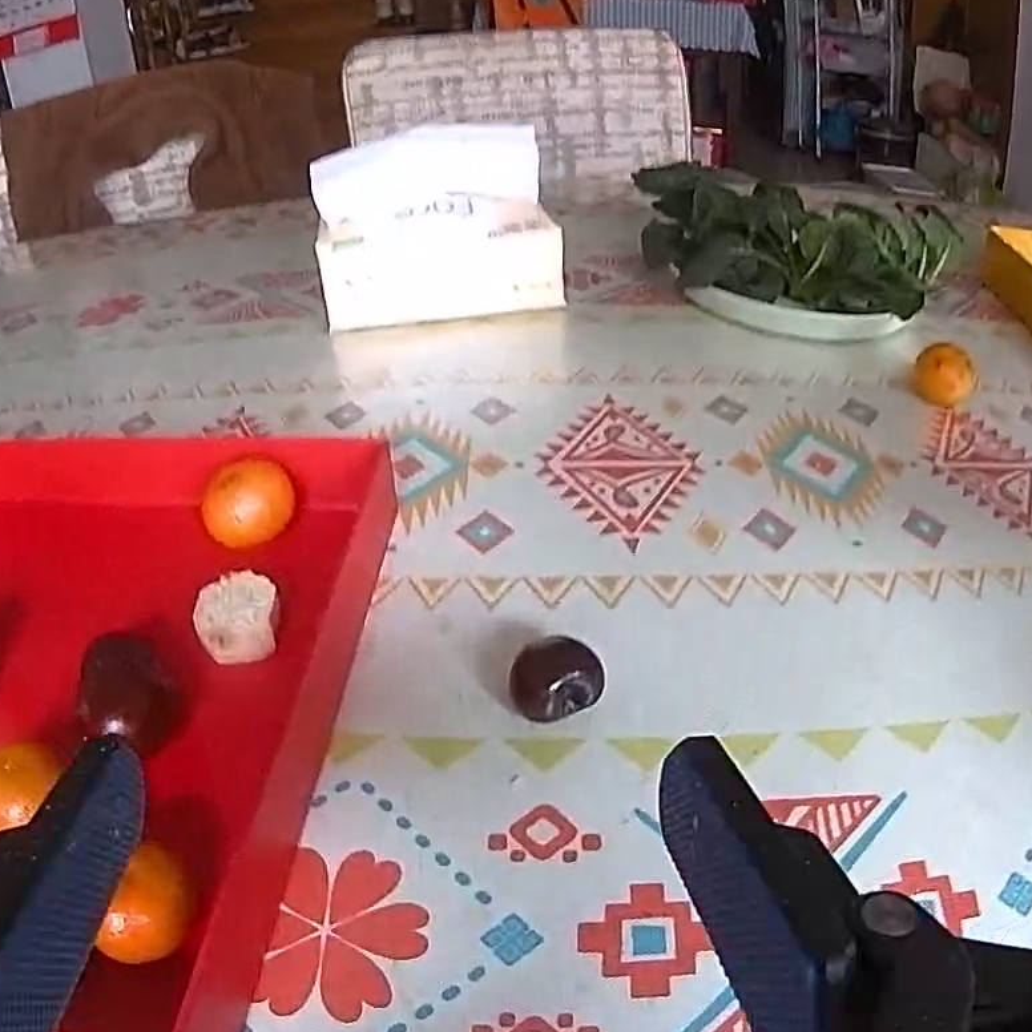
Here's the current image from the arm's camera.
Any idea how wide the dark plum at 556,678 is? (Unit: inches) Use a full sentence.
To grasp the dark plum at 556,678, the gripper must open about 1 inch.

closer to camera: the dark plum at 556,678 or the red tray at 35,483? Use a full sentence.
Out of the dark plum at 556,678 and the red tray at 35,483, closest to the camera is the dark plum.

